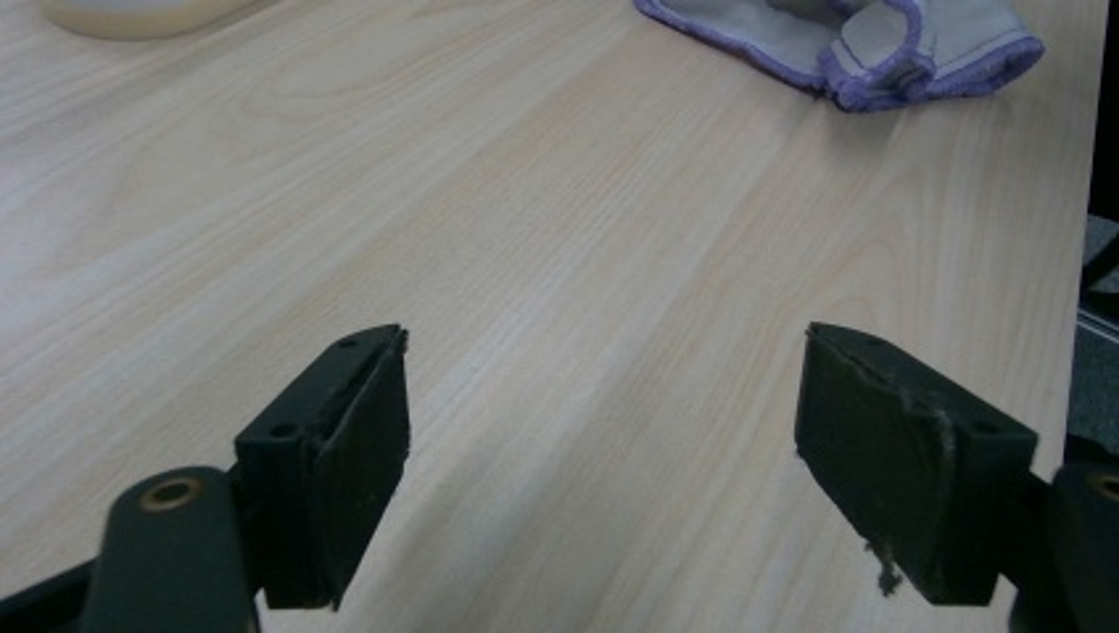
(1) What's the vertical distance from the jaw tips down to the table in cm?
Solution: 3.2
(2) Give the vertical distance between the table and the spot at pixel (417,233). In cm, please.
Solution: 0.0
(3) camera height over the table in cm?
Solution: 12.8
